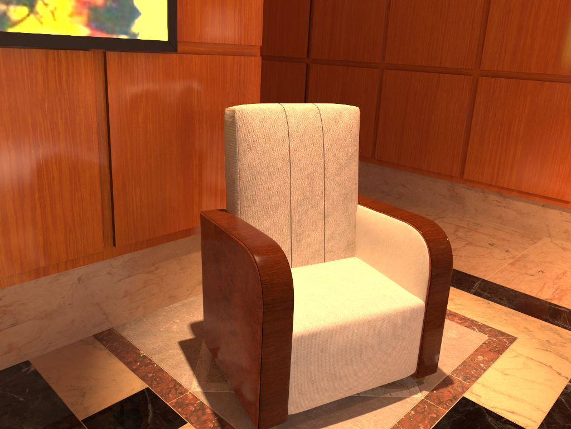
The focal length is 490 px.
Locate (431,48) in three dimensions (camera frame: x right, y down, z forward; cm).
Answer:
(111, -110, 375)

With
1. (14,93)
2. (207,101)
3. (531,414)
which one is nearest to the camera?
(14,93)

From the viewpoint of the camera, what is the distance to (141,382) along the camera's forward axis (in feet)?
5.78

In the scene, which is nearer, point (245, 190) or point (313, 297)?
point (313, 297)

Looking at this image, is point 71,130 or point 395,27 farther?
point 395,27

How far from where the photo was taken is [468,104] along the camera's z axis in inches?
143

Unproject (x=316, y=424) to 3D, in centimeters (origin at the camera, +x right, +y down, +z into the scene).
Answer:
(10, 74, 161)

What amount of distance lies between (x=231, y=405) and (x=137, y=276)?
734 millimetres

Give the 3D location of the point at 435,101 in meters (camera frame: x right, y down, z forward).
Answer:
(1.15, -0.72, 3.80)

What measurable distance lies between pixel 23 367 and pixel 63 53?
1135mm

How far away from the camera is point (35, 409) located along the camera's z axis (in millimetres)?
1609

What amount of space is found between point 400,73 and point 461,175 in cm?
95

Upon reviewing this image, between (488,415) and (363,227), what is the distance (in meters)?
0.78

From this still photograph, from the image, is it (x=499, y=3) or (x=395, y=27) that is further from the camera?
(x=395, y=27)

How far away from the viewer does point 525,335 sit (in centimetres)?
219

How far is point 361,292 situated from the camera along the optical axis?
5.53 ft

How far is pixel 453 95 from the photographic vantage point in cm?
369

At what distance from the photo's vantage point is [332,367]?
1562 millimetres

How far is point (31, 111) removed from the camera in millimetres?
1625

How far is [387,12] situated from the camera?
13.0ft

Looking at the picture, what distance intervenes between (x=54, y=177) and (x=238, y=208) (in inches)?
25.6

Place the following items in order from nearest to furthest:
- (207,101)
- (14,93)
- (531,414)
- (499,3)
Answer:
(14,93) → (531,414) → (207,101) → (499,3)

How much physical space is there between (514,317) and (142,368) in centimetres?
170
